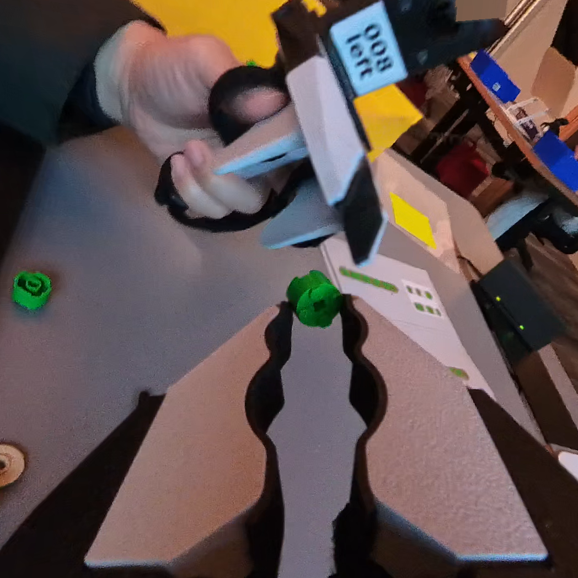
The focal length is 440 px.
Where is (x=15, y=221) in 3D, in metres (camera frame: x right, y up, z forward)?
(-0.144, 0.032, 0.258)

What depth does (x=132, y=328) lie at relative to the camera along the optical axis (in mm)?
260

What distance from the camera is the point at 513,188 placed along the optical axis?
248.8 centimetres

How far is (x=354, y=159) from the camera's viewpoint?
151 mm

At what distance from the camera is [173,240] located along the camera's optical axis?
330 mm

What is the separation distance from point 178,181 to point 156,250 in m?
0.085

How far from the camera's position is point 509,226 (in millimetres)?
2560

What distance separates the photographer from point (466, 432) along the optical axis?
79 mm

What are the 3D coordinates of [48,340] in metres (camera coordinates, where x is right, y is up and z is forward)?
(-0.118, -0.029, 0.230)

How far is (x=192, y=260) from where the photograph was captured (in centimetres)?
32.6

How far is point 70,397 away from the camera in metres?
0.215

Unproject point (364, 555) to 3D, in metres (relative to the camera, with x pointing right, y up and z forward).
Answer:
(0.046, -0.159, 0.241)

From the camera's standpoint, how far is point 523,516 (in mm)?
62
